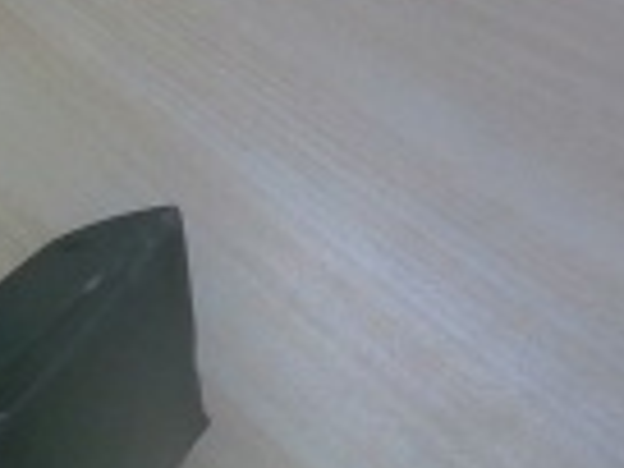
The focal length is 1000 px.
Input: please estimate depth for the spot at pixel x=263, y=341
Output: 0.189 m
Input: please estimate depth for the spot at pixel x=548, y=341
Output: 0.170 m
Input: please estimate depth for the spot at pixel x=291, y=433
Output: 0.178 m
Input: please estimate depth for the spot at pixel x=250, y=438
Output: 0.180 m
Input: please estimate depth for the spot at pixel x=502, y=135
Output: 0.196 m
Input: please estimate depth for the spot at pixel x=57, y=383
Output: 0.079 m
